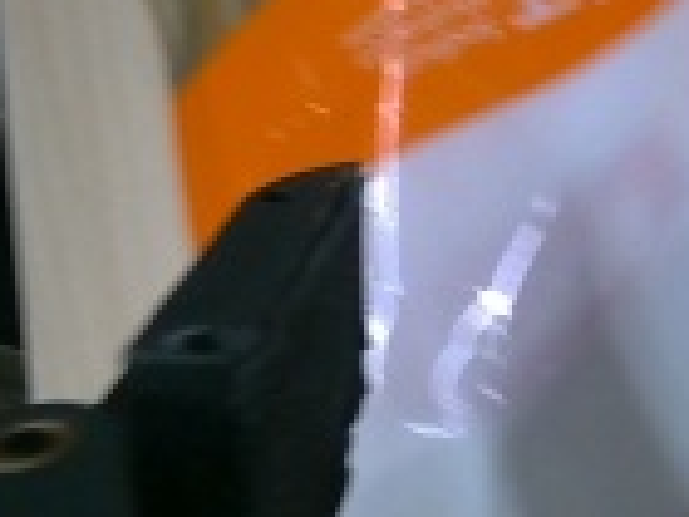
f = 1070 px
is the point at (553, 278) closer than 3 inches to the camera
Answer in JSON.
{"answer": false}

is the point at (489, 100) nearer to camera compared to the point at (204, 36)
Answer in JSON.
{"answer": true}

Please report the distance between the lens and the point at (381, 283). Use inches. Answer in JSON.
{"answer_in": 5.1}

Tell me if the point at (312, 386) is farther away than the point at (445, 460). Answer in JSON.
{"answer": false}

From the point at (553, 278), how far is the point at (204, 36)? Use inches. Answer in JSON.
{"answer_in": 3.1}

What's the camera's distance to the point at (2, 371)? Use inches. Answer in JSON.
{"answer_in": 12.4}

I want to know how far the point at (489, 100) is from the point at (381, 283). Use inches. Answer in JSON.
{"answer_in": 1.0}

